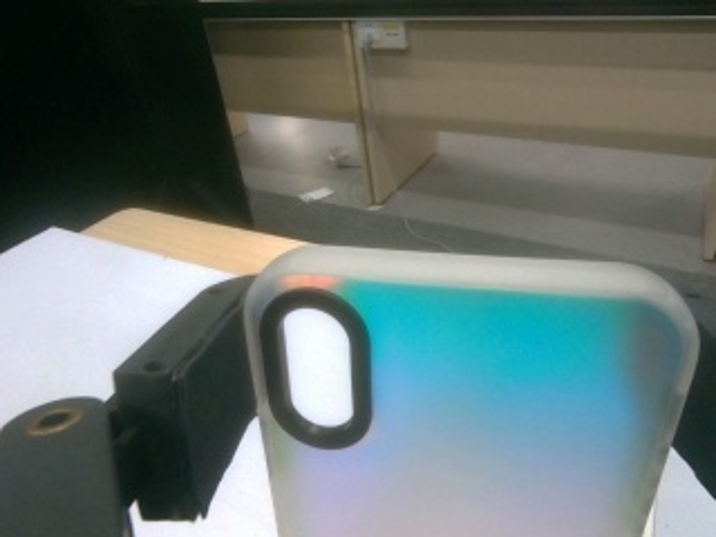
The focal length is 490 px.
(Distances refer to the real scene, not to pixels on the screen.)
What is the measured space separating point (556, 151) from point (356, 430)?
2.350 metres

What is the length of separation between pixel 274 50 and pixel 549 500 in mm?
1913

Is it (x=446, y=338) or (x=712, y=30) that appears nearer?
(x=446, y=338)

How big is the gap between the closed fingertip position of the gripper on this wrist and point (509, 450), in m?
0.042

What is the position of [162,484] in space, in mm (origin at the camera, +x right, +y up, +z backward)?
(-28, -32, -74)

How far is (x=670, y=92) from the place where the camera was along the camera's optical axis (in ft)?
4.039

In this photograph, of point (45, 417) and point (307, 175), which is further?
point (307, 175)

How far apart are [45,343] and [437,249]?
1.311m

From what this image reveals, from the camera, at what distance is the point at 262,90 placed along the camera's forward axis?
6.262 ft

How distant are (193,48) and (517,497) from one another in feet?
4.739

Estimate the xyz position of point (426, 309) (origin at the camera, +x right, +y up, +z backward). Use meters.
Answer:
(0.010, -0.006, -0.070)

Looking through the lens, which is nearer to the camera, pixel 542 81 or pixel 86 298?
pixel 86 298

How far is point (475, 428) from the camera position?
7.6cm

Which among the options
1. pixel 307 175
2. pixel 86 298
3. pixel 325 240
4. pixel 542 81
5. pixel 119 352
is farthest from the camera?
pixel 307 175

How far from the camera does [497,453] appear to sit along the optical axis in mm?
77

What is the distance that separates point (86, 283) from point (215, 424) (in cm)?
50.2

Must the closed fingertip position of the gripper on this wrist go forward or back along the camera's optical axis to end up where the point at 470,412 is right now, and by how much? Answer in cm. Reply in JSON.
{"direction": "back", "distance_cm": 3.6}

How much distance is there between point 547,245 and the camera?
157.7 centimetres

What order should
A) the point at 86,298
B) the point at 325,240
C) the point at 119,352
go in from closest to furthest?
the point at 119,352, the point at 86,298, the point at 325,240

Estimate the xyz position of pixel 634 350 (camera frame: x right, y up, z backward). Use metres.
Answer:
(0.040, -0.012, -0.067)

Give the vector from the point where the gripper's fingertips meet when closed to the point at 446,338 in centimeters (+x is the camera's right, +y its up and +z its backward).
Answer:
(-0.6, -0.4, 4.0)

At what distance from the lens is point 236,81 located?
195.1cm

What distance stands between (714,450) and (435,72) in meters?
1.614

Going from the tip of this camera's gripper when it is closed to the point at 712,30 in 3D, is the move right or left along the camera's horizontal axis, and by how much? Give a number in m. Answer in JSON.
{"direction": "right", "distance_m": 0.852}

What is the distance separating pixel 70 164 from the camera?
124.0 centimetres

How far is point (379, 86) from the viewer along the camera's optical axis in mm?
1662

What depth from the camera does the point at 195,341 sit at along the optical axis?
0.250ft
